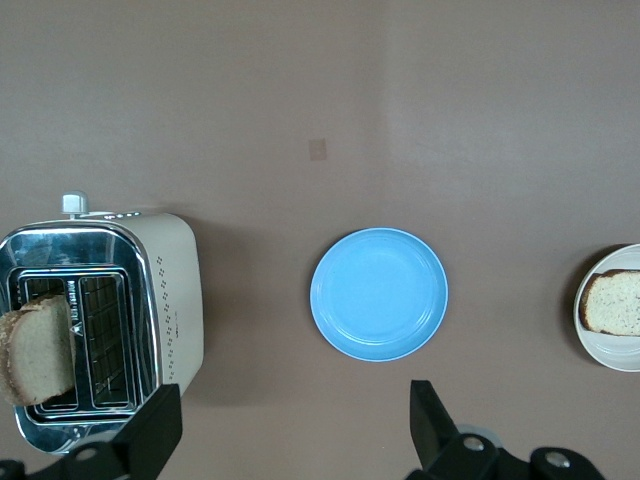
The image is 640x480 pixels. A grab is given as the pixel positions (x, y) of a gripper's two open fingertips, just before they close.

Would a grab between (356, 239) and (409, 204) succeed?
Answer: No

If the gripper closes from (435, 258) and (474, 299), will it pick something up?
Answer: No

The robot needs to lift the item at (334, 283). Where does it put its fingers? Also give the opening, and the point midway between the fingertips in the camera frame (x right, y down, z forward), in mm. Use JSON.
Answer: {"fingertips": [[386, 287], [438, 255]], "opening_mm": 90, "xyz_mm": [132, 41, 572]}

